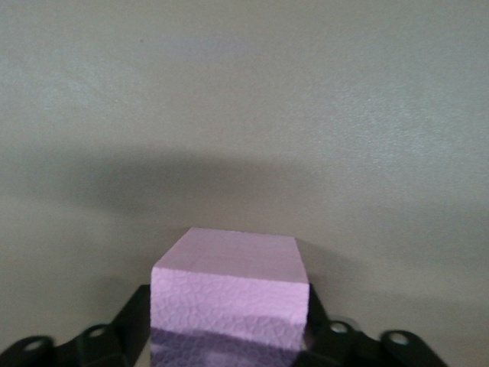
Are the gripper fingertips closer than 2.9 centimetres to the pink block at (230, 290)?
nope
